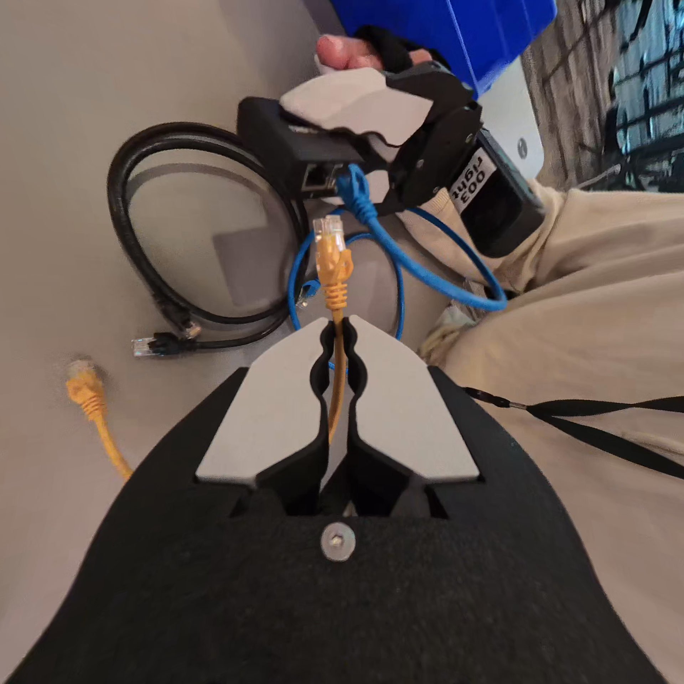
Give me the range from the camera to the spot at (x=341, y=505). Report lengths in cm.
33.3 centimeters

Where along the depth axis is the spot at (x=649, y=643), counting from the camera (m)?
0.190 meters

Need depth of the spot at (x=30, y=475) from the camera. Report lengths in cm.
18.0 centimeters

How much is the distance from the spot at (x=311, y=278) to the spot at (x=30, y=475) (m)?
0.245 meters

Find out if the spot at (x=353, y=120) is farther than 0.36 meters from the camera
no

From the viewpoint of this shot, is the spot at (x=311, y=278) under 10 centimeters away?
no

